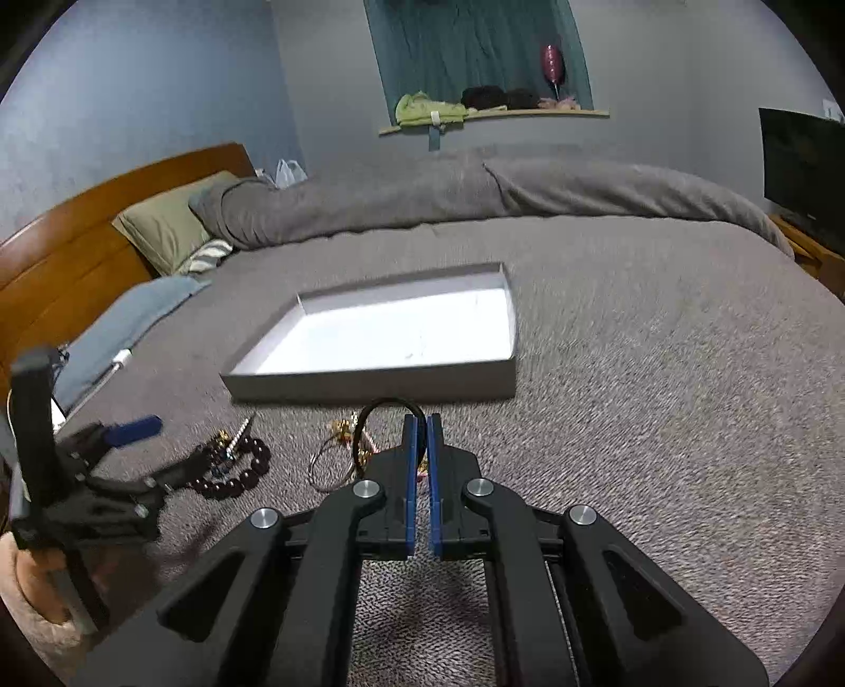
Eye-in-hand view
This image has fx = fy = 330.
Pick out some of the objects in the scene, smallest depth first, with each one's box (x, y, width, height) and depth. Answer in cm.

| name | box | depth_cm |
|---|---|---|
| gold jewelry | [308, 413, 70, 81] | 24.0 |
| white and gray box | [221, 263, 296, 140] | 32.5 |
| green pillow | [112, 171, 125, 104] | 87.6 |
| gray rolled blanket | [191, 147, 602, 110] | 96.7 |
| green cloth | [395, 91, 72, 35] | 178.6 |
| white plastic bag | [275, 159, 32, 30] | 183.4 |

